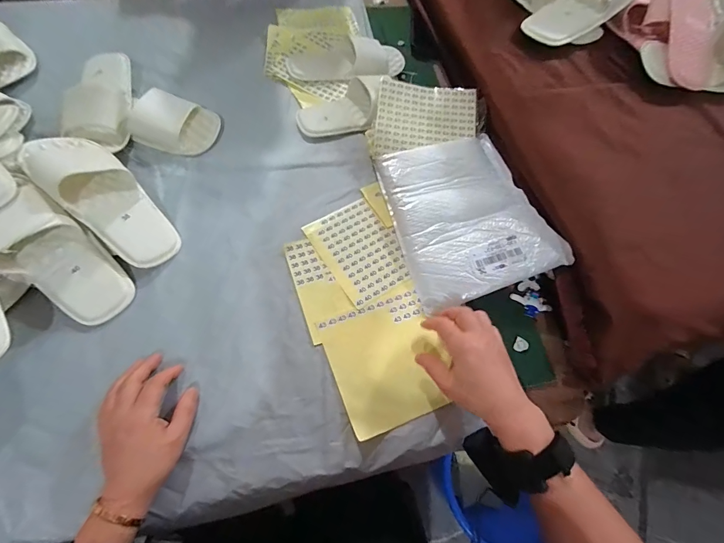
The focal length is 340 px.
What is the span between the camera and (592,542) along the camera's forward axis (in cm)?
29.0

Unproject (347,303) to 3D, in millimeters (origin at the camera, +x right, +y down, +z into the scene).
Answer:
(-20, 44, 472)

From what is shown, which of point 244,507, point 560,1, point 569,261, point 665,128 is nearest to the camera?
point 244,507

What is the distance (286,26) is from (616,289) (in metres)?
0.78

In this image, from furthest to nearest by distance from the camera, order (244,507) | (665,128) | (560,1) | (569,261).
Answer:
1. (560,1)
2. (665,128)
3. (569,261)
4. (244,507)

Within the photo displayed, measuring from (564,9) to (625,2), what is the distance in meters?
0.10

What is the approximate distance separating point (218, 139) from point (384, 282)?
37.1 centimetres

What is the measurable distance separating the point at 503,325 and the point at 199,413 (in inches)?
21.64

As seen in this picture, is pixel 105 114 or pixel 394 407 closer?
pixel 394 407

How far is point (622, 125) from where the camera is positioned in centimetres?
51.7

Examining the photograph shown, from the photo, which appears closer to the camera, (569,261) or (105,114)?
(569,261)

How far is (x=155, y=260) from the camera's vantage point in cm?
47.9

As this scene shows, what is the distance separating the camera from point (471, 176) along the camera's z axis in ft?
1.79

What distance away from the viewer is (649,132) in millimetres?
507

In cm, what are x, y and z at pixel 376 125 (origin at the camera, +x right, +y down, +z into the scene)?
(2.5, -24.5, 57.8)

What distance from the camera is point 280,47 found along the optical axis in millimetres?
699

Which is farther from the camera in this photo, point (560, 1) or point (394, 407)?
point (560, 1)

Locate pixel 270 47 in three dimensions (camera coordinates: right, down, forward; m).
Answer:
(-0.185, -0.455, 0.698)

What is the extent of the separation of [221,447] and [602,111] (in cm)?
70.7

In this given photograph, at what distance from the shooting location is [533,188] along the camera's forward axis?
0.51 metres

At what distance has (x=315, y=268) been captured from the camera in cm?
49.5

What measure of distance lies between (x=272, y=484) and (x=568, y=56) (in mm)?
781

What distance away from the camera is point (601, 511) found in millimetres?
302
